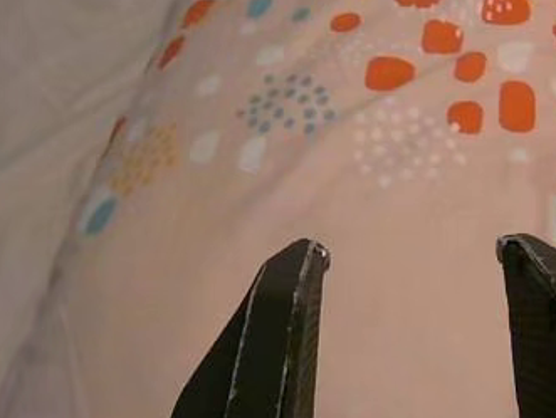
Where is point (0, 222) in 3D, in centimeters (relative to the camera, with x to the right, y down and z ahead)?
(-23.3, 1.2, 60.0)

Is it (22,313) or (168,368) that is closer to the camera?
(168,368)

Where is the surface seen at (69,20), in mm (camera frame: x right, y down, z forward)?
(-228, -207, 768)

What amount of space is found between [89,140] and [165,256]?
30.9cm

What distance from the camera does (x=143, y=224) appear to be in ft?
1.28

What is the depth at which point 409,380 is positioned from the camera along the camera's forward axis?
30.4 cm

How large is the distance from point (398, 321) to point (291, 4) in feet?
0.80

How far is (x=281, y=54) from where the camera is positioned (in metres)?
0.42

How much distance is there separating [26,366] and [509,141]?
301 millimetres

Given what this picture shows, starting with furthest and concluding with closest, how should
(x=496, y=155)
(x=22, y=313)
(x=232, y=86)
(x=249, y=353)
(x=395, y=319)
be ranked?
(x=22, y=313) → (x=232, y=86) → (x=496, y=155) → (x=395, y=319) → (x=249, y=353)

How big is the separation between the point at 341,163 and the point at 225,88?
0.10 m

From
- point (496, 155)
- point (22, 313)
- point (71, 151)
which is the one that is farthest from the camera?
point (71, 151)

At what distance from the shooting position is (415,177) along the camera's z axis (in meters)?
0.35

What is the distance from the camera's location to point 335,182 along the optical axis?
0.36m

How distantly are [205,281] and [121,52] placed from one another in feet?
1.44

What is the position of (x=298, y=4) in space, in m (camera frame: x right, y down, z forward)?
(0.013, -0.138, 0.453)

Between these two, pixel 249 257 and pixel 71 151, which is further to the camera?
pixel 71 151

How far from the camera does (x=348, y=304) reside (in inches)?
12.79

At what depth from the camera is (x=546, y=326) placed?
84mm

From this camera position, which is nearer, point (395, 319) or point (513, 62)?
point (395, 319)

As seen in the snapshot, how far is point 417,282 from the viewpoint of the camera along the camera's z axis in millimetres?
324

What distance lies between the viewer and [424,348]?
309mm

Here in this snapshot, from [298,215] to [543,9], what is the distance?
0.22 meters
